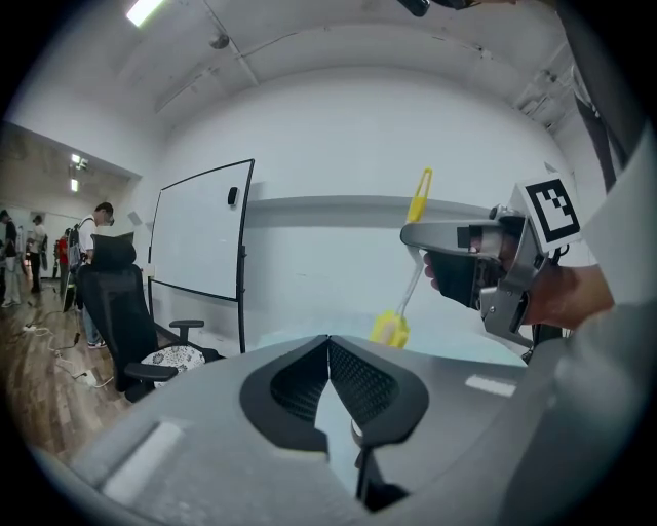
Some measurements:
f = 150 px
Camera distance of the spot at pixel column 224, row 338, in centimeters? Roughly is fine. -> 118
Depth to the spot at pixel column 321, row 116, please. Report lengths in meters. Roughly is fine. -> 1.01
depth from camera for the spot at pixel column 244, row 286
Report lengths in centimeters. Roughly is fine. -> 117
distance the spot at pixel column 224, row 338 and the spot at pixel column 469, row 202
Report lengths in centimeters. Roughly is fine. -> 226
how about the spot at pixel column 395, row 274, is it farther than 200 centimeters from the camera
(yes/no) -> no
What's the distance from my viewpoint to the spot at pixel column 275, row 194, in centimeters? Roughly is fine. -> 101
